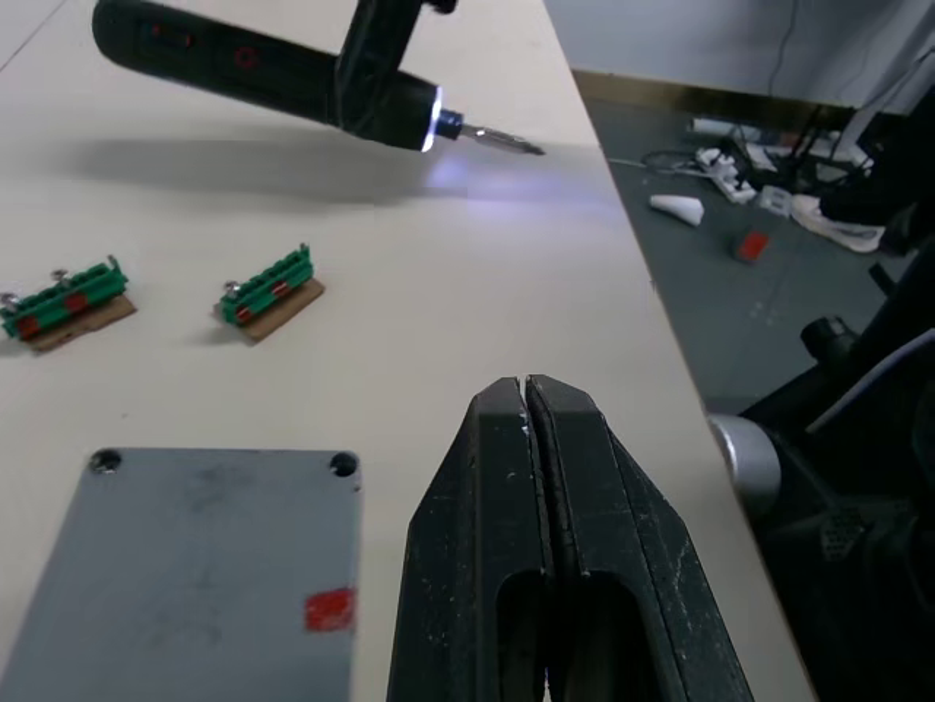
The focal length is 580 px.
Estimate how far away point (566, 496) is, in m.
0.065
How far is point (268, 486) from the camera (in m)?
0.145
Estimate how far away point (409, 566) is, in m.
0.061
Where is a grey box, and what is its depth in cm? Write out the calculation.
Position in the image: (192, 571)
Edges: (43, 574), (358, 574)
Size in the image = 358 - 43 = 315 px
Actual size ≈ 6.9 cm
Distance = focal length × actual size / size in the image = 580 × 6.9 / 315 = 12.7 cm
